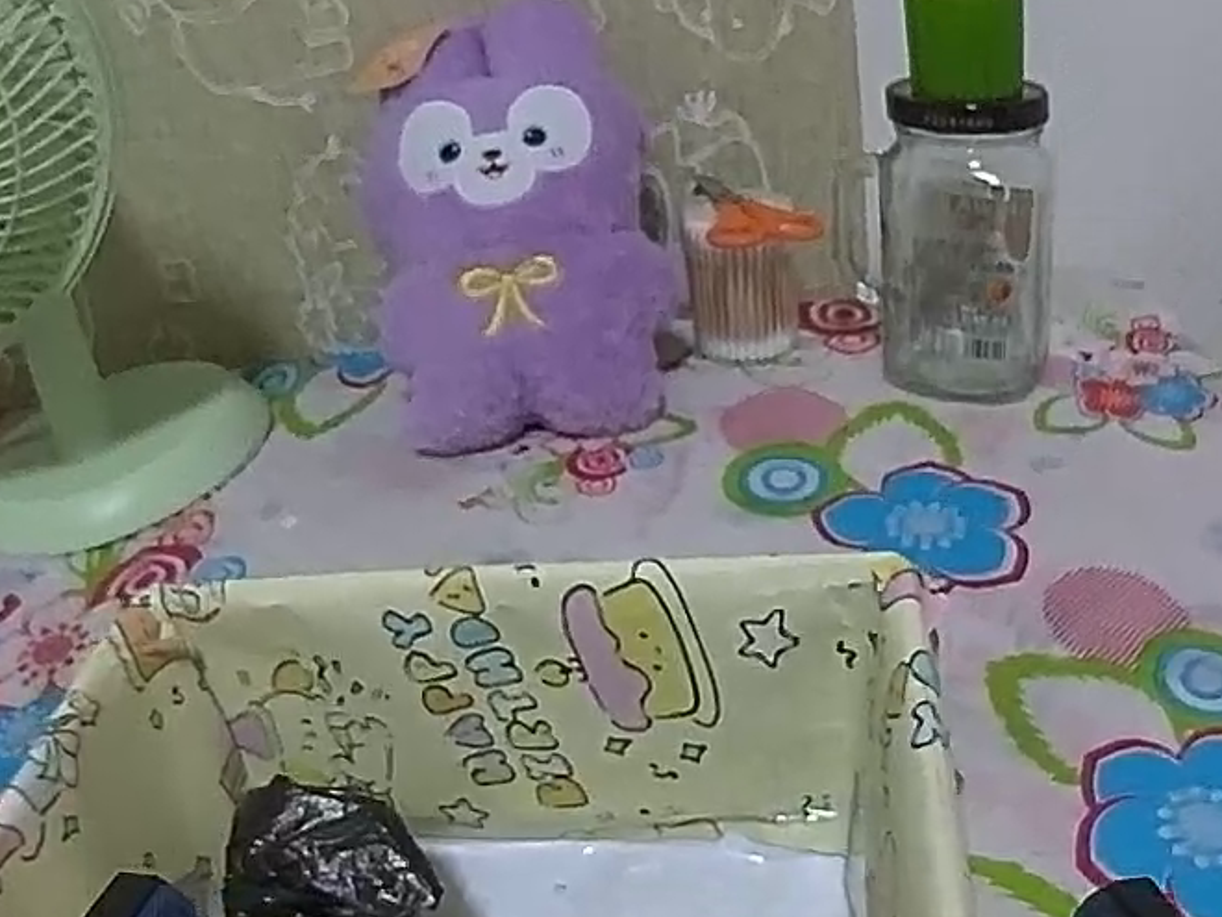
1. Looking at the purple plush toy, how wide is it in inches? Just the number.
4.8
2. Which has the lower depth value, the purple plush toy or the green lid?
green lid
